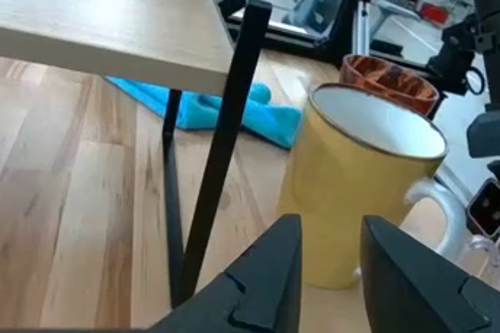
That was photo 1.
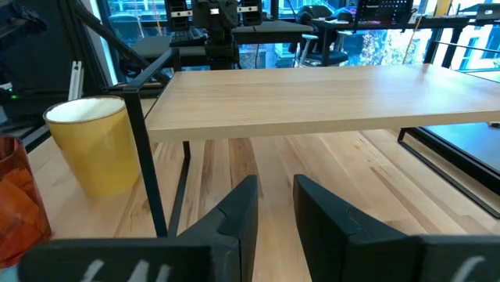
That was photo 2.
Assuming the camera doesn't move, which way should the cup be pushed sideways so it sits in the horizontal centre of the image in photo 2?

right

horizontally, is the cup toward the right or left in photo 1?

right

